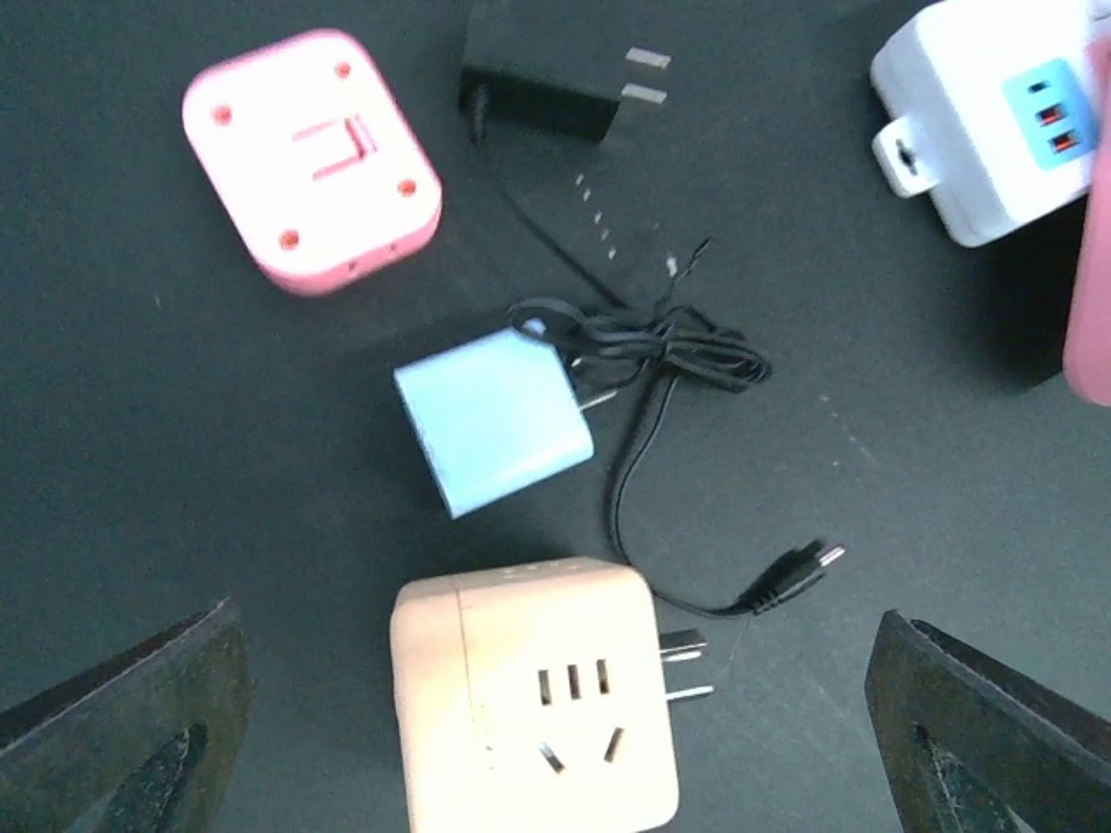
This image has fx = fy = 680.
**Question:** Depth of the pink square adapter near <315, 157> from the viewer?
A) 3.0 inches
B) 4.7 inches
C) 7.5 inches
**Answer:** C) 7.5 inches

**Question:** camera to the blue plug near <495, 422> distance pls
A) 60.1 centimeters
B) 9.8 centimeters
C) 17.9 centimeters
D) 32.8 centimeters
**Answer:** C) 17.9 centimeters

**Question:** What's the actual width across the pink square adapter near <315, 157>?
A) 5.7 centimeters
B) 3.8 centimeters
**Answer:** A) 5.7 centimeters

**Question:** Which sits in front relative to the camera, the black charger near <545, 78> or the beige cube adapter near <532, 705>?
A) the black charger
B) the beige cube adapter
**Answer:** B) the beige cube adapter

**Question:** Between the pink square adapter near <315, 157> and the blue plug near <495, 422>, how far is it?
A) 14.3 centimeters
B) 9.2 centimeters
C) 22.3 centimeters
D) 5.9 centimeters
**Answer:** B) 9.2 centimeters

